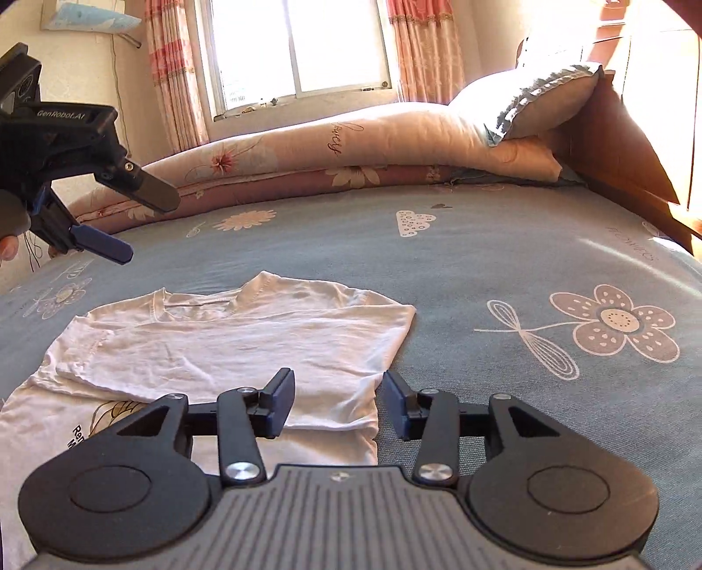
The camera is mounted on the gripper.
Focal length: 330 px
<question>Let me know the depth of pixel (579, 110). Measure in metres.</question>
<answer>Roughly 0.577 metres.</answer>
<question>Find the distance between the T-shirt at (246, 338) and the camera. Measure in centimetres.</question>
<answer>Roughly 31.1 centimetres.</answer>
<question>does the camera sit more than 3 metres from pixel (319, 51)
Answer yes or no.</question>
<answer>No.</answer>
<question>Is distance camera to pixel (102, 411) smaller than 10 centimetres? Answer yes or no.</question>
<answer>No.</answer>
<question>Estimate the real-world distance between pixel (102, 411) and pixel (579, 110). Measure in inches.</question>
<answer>Roughly 43.8 inches.</answer>
